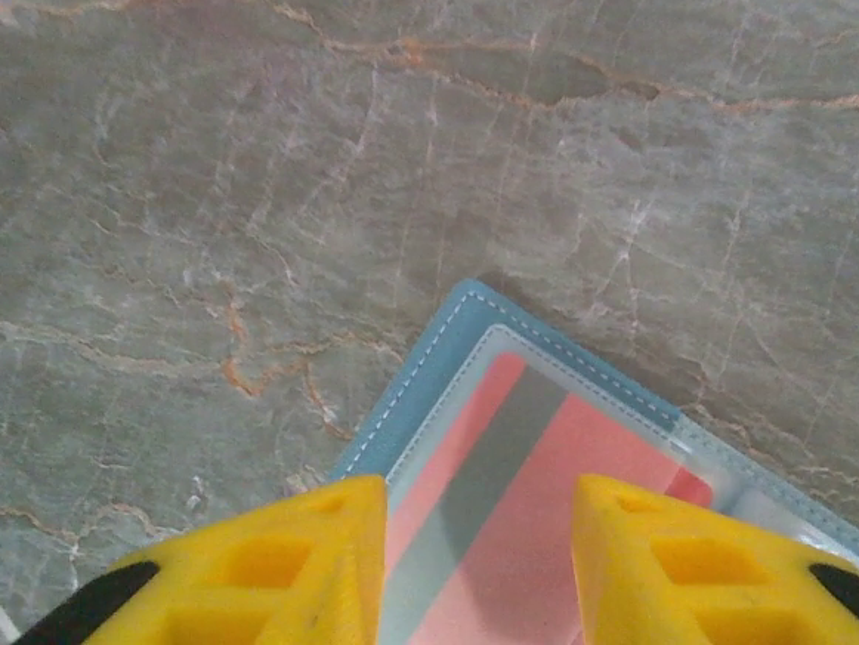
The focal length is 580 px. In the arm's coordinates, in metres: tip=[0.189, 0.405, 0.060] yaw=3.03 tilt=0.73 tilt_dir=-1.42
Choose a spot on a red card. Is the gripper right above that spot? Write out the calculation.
Red card: pixel (541, 512)
Spot straight below the gripper: (517, 484)
Error right in the image ≈ 0.006 m
Error up in the image ≈ -0.005 m
Image right, in the arm's axes = (cos(yaw), sin(yaw)) = (cos(3.03), sin(3.03)) = (-0.994, 0.111)
Image up, in the arm's axes = (-sin(yaw), cos(yaw)) = (-0.111, -0.994)
Move = error right · image right + error up · image up = 0.006 · (-0.994, 0.111) + (-0.005) · (-0.111, -0.994) = (-0.005, 0.006) m
Goal = tip + move = (0.189, 0.405) + (-0.005, 0.006) = (0.184, 0.411) m
Distance to move = √((-0.005)² + 0.006²) = 0.008 m
Lined up (within 0.02 m)? 0.008 < 0.02, so yes
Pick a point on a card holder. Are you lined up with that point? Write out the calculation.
Card holder: pixel (441, 338)
Spot straight below the gripper: (517, 484)
Error right in the image ≈ -0.018 m
Error up in the image ≈ 0.033 m
Image right, in the arm's axes = (cos(yaw), sin(yaw)) = (cos(3.03), sin(3.03)) = (-0.994, 0.111)
Image up, in the arm's axes = (-sin(yaw), cos(yaw)) = (-0.111, -0.994)
Move = error right · image right + error up · image up = -0.018 · (-0.994, 0.111) + 0.033 · (-0.111, -0.994) = (0.014, -0.035) m
Goal = tip + move = (0.189, 0.405) + (0.014, -0.035) = (0.203, 0.370) m
Distance to move = √(0.014² + (-0.035)²) = 0.038 m
Lined up (within 0.02 m)? 0.038 ≥ 0.02, so no
